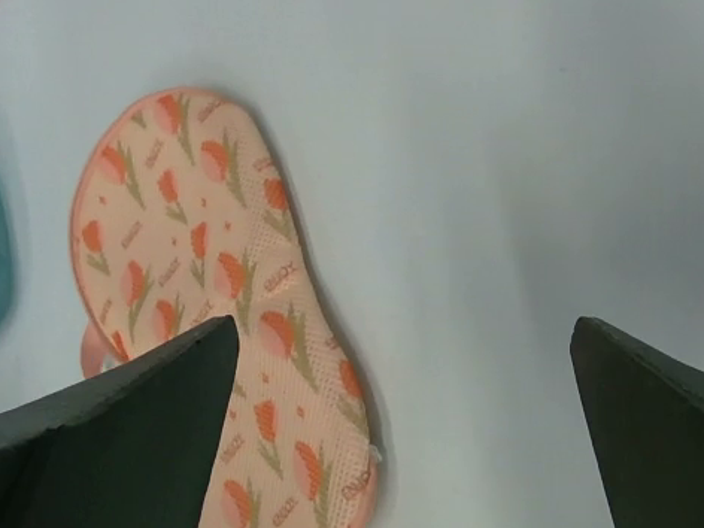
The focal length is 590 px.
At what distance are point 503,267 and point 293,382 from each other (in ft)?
0.43

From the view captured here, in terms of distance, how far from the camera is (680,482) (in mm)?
88

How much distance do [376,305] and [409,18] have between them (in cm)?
14.2

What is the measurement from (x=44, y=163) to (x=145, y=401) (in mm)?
529

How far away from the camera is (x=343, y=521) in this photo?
28.4 cm

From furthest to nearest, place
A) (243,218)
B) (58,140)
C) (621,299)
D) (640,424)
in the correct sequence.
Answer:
1. (58,140)
2. (243,218)
3. (621,299)
4. (640,424)

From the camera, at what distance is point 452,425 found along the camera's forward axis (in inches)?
10.19

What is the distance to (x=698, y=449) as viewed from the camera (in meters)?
0.08

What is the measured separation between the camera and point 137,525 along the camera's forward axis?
10.0 centimetres

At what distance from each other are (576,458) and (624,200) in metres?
0.10

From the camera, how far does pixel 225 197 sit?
355 millimetres

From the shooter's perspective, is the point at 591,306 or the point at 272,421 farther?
the point at 272,421

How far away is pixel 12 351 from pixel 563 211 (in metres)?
0.55

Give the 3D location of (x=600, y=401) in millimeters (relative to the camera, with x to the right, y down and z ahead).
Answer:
(56, 31, 126)

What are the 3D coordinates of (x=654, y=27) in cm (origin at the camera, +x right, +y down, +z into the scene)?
(11.8, -9.3, 21.6)

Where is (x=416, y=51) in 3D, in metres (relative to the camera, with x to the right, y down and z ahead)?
(0.031, -0.103, 0.280)

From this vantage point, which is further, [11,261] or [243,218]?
[11,261]

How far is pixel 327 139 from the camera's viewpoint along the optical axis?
0.31 metres

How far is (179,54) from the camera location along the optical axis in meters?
0.42

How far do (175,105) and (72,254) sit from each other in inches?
5.47

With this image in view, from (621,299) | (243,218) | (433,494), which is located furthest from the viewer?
(243,218)

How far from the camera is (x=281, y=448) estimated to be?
320mm

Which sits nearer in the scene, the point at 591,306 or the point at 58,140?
the point at 591,306
